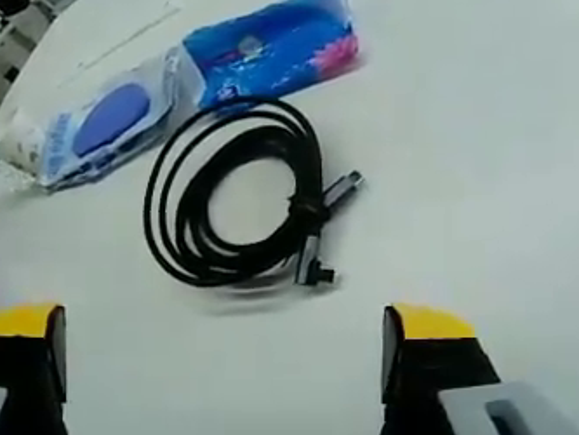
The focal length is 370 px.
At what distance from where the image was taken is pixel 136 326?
21.6cm

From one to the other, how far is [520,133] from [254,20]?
0.202 m

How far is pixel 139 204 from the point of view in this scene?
266mm

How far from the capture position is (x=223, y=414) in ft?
0.549

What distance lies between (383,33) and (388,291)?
0.168 m

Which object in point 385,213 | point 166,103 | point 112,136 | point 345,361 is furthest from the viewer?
point 112,136

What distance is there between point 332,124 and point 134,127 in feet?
0.575

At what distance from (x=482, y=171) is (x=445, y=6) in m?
0.128

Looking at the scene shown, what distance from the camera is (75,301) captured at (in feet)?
0.830

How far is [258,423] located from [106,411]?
11.0 cm

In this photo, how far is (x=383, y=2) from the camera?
23.5 centimetres

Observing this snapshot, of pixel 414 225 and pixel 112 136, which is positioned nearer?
pixel 414 225

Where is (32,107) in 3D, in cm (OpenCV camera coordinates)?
(-49.4, -19.9, 55.7)

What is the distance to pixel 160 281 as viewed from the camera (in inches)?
8.81

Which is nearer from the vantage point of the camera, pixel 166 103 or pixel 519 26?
pixel 519 26

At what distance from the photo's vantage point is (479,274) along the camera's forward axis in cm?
14.4

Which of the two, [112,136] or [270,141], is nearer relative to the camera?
[270,141]

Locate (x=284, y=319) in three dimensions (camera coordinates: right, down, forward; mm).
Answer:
(-1, 51, 178)

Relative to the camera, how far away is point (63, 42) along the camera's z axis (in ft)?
2.192

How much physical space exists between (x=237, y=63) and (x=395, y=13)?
12.8 centimetres

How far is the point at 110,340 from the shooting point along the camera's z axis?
0.723 feet

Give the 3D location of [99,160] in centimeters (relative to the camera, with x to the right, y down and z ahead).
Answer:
(-17.4, -4.8, 30.3)

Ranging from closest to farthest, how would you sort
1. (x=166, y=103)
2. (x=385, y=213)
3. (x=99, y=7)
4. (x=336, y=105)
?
(x=385, y=213)
(x=336, y=105)
(x=166, y=103)
(x=99, y=7)
